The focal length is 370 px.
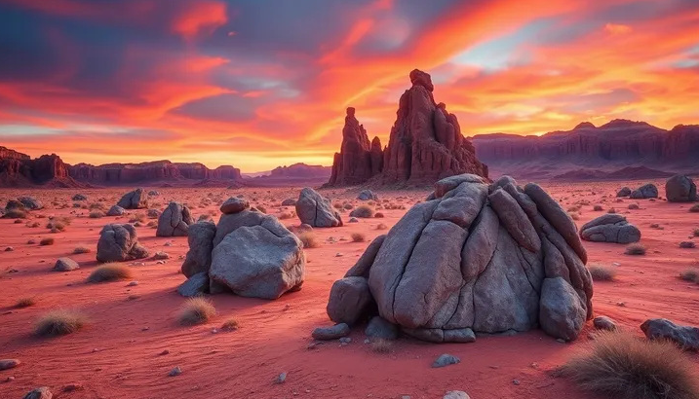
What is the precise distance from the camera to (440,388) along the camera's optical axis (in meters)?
4.85

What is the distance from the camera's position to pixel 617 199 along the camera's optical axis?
3736cm

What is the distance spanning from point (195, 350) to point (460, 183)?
6144mm

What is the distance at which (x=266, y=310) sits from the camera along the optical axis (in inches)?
345

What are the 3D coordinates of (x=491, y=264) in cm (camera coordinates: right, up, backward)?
(264, -120, -674)

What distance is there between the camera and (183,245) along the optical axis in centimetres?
1732

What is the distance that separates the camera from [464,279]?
6448 mm

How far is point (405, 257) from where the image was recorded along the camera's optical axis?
6.71m

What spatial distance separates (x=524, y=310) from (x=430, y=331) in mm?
1841

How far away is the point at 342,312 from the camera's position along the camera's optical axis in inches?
278

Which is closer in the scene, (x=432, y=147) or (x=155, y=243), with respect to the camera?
(x=155, y=243)

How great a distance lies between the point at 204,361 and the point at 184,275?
20.6 feet

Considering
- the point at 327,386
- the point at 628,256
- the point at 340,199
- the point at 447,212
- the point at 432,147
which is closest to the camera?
the point at 327,386

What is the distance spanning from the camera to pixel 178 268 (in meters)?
13.2

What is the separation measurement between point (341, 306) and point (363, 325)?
1.87 feet

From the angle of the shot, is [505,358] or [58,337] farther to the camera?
[58,337]

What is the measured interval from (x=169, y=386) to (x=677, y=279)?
1260 centimetres

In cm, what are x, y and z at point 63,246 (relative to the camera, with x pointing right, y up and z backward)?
(-1311, -216, -1735)

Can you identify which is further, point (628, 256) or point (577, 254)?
point (628, 256)

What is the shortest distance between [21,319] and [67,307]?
3.01 feet

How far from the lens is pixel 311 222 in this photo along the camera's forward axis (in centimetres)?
2265

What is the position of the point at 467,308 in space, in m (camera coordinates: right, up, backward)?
(2.05, -1.89, -6.32)

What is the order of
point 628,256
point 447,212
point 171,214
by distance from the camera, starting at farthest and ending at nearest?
point 171,214 → point 628,256 → point 447,212
